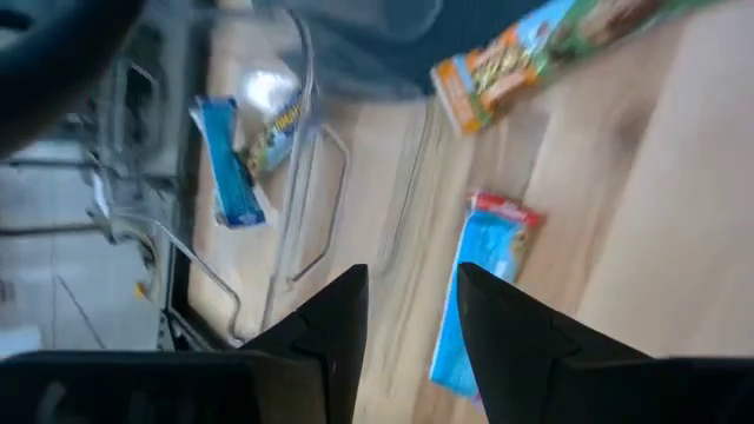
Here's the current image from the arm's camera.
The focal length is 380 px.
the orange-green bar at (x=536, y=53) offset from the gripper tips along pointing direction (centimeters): 9.9
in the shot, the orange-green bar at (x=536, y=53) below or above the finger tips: above
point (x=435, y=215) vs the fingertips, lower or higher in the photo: higher
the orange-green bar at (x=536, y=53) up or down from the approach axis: up
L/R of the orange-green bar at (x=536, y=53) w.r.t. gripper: right
